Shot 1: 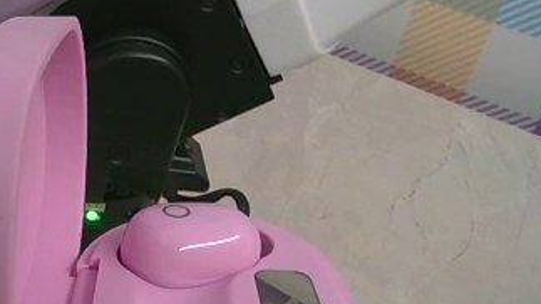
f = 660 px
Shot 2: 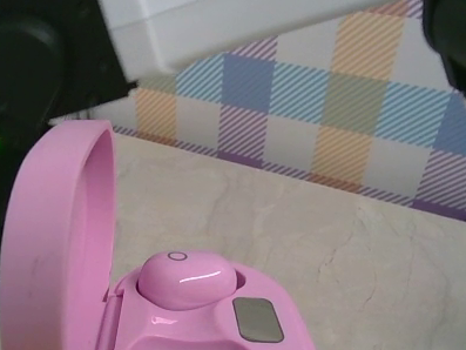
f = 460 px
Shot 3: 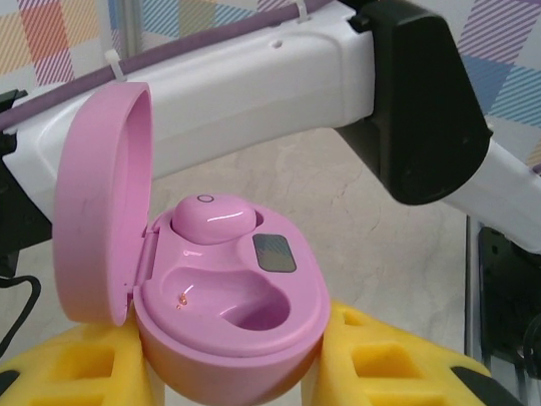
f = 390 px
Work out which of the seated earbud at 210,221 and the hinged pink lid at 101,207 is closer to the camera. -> The hinged pink lid
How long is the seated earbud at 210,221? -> 2.1 cm
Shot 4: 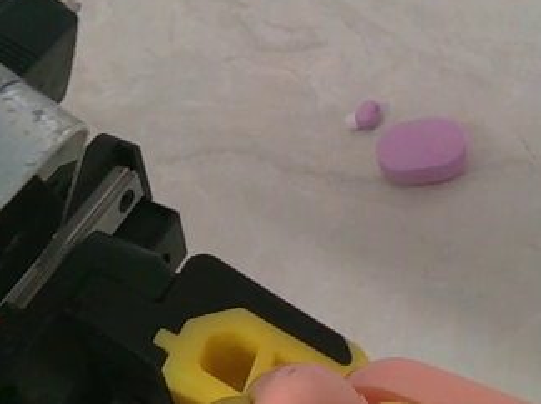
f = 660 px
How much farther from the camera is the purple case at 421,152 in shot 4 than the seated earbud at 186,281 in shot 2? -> 33.7 cm
